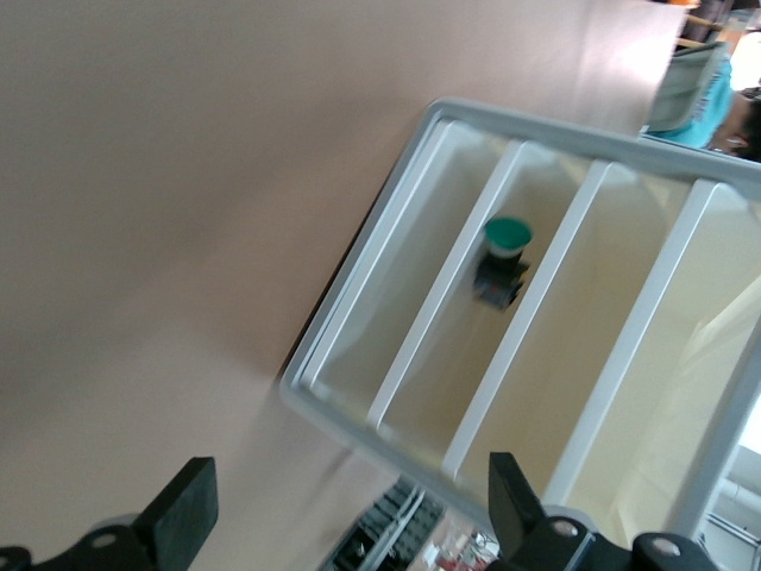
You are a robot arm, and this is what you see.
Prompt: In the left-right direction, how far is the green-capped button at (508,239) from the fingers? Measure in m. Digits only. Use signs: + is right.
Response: 0.111

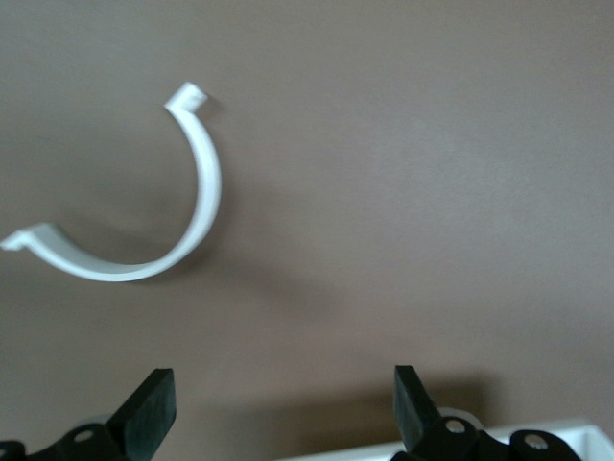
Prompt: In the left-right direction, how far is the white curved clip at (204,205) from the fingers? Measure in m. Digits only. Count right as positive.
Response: -0.071

